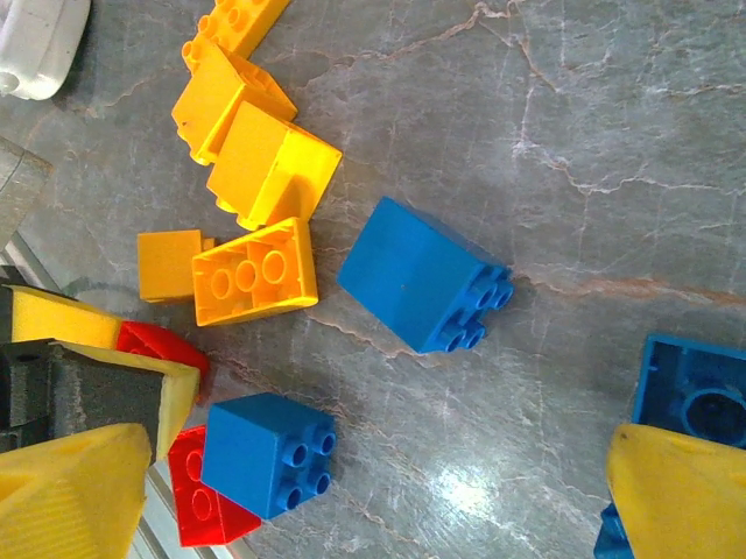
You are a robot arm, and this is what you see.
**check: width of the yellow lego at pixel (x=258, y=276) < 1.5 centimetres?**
no

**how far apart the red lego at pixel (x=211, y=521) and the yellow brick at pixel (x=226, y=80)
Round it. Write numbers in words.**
eighteen centimetres

